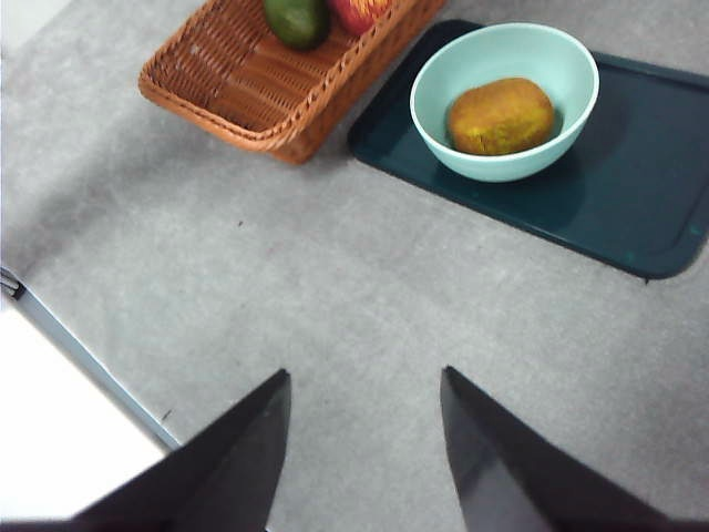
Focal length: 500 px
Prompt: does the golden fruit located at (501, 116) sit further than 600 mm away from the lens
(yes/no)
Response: No.

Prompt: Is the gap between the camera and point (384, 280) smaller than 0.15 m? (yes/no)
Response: No.

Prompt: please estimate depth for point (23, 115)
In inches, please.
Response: 23.0 in, roughly.

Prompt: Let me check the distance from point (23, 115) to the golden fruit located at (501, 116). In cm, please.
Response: Close to 55.2 cm.

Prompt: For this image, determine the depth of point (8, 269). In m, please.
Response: Maybe 0.470 m.

